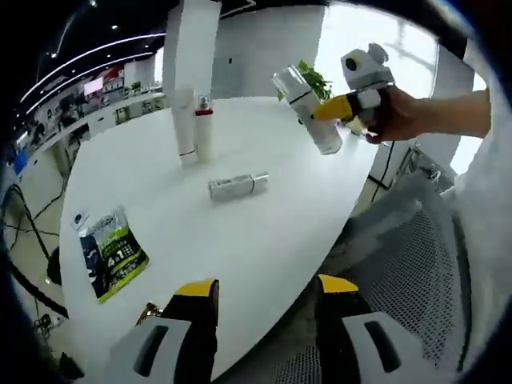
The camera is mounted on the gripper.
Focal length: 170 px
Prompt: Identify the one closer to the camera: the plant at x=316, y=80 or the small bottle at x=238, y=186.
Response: The small bottle.

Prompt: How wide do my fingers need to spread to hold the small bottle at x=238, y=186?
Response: 4.2 cm.

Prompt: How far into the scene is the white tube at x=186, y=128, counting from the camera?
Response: 29.8 cm.

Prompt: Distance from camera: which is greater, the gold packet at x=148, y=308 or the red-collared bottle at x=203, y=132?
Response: The red-collared bottle.

